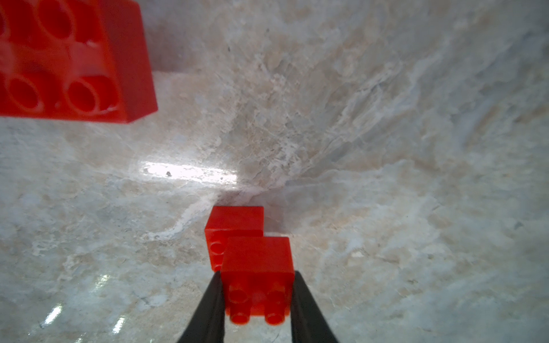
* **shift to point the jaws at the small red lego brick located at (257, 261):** left 0.3 centimetres, then up 1.7 centimetres
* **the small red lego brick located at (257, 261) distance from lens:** 8.5 centimetres
